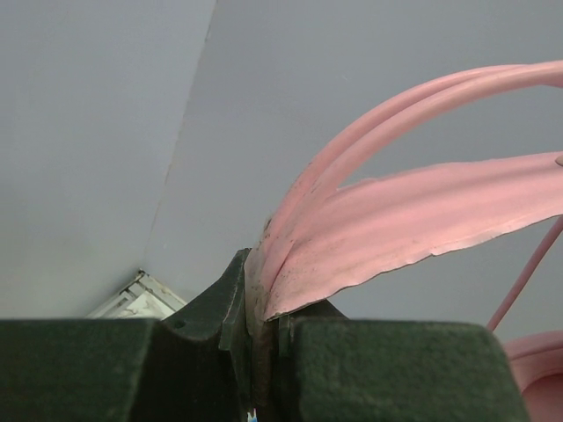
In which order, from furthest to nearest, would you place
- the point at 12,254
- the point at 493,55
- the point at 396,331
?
the point at 12,254 > the point at 493,55 > the point at 396,331

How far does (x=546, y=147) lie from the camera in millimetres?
345

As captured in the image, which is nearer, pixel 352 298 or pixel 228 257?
pixel 352 298

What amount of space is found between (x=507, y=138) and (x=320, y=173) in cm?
34.7

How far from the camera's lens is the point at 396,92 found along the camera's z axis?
1.268 feet

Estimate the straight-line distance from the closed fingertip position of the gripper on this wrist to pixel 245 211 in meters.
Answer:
0.43

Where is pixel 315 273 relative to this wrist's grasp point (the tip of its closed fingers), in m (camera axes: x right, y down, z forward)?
(0.015, -0.003, -0.058)

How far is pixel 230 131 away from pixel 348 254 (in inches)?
17.84

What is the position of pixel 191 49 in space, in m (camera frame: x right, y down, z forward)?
(-0.123, -0.220, 0.454)

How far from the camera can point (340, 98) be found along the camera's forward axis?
16.43 inches

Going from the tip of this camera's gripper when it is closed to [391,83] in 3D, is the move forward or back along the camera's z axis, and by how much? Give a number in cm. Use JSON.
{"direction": "forward", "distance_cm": 23.6}

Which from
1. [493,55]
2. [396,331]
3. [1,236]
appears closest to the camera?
[396,331]

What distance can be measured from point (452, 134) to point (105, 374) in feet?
1.37

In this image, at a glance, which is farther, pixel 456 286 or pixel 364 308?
pixel 364 308

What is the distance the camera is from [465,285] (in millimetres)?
448

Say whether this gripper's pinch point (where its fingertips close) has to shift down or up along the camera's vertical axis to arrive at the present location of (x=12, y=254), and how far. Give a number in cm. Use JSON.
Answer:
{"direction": "down", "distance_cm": 2.7}

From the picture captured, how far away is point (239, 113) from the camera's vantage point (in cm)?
49.1

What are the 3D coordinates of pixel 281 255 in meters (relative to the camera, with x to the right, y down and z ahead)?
(-0.001, 0.012, 0.099)

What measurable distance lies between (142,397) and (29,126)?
37.6cm

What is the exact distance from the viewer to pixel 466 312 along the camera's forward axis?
46.5 cm

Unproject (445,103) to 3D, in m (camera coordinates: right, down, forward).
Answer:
(0.041, -0.029, 0.087)

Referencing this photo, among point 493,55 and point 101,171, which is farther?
point 101,171

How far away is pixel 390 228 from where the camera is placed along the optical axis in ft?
0.30

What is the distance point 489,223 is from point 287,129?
1.331 ft

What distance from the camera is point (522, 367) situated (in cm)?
16.6

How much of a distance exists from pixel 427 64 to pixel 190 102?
13.14 inches

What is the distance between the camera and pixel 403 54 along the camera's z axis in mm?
367
